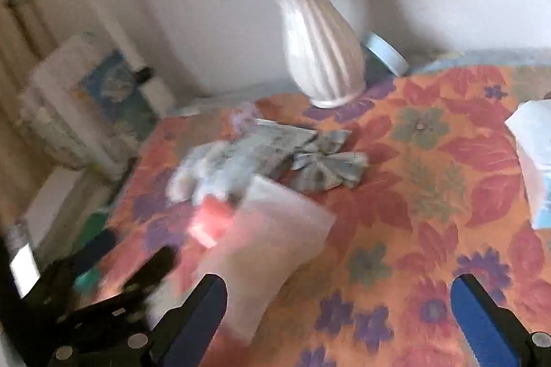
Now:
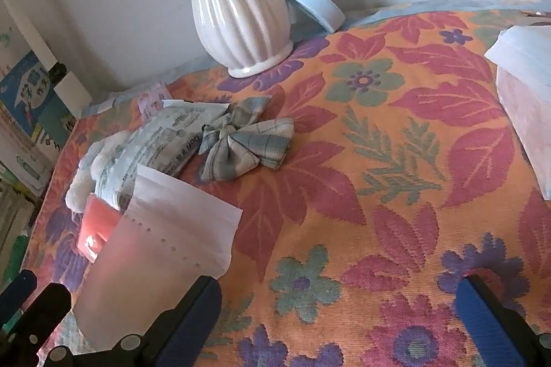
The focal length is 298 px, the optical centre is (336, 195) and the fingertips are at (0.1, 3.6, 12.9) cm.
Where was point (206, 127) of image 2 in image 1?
[298, 148]
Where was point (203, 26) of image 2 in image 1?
[294, 64]
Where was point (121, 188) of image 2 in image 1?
[228, 188]
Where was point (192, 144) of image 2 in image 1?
[287, 160]
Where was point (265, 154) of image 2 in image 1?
[347, 177]
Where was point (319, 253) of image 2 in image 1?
[380, 247]
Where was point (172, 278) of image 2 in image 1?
[282, 254]
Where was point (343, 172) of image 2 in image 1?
[401, 195]
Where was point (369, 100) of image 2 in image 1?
[423, 143]
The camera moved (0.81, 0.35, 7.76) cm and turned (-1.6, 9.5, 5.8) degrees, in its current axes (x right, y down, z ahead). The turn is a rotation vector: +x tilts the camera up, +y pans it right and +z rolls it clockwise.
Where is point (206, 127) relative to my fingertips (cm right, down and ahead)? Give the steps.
In image 1: (298, 148)
Lens distortion: too large to triangulate
Depth by eye ≈ 20.7 cm
Right of the camera ≈ -9.9 cm
Down from the camera ≈ -5.2 cm
From the fingertips = (right, down, depth) − fingertips = (-9.9, -5.2, 20.7) − (0.1, 3.6, 12.9) = (-10.0, -8.8, 7.8) cm
Would closing now pinch that exact spot? no
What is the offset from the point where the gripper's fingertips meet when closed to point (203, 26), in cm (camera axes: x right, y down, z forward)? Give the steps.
In image 1: (294, 64)
Lens distortion: too large to triangulate
Depth by eye ≈ 21.6 cm
Right of the camera ≈ -12.0 cm
Down from the camera ≈ -15.2 cm
From the fingertips = (right, down, depth) − fingertips = (-12.0, -15.2, 21.6) − (0.1, 3.6, 12.9) = (-12.1, -18.8, 8.7) cm
Would closing now pinch that exact spot? no
